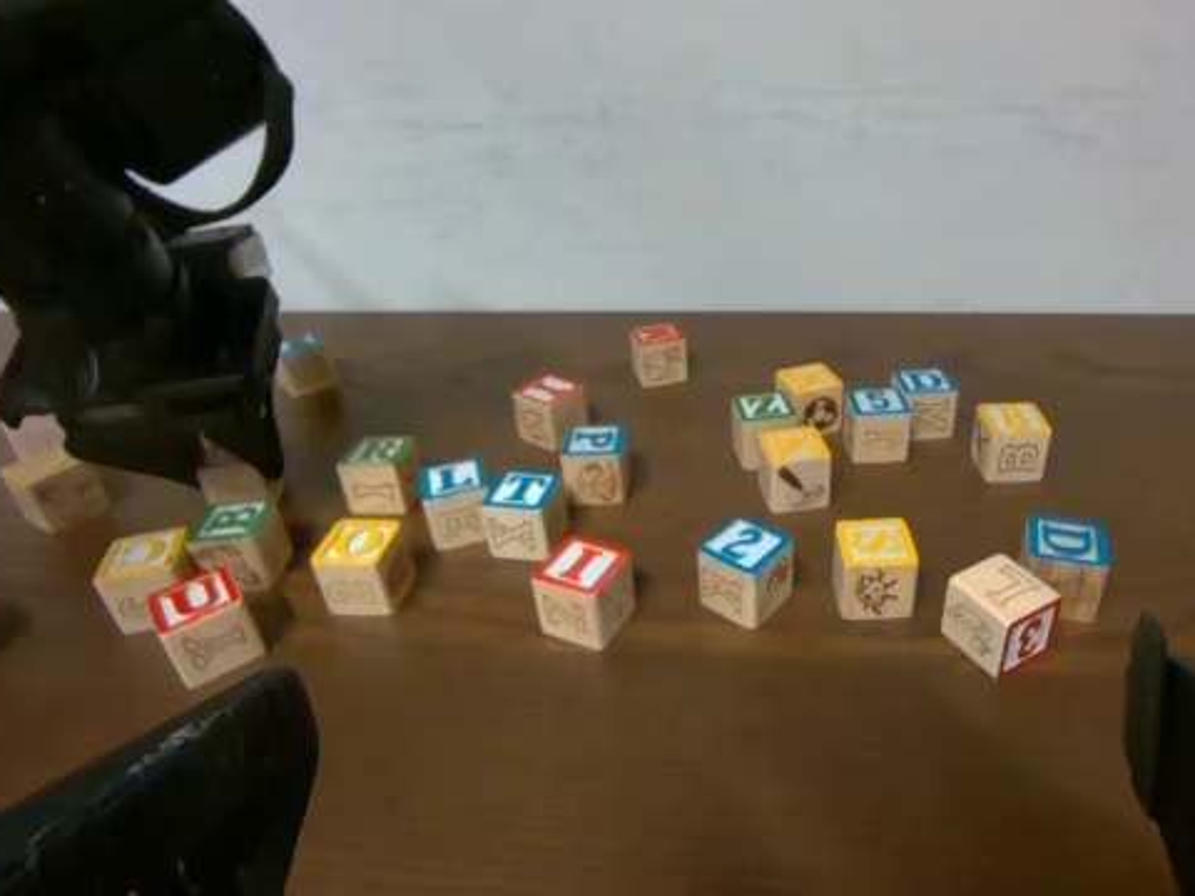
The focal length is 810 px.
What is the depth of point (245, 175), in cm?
59.7
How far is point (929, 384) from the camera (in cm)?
44.0
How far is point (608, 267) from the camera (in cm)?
61.1
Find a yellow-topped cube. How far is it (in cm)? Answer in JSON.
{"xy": [875, 546], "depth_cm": 32.8}
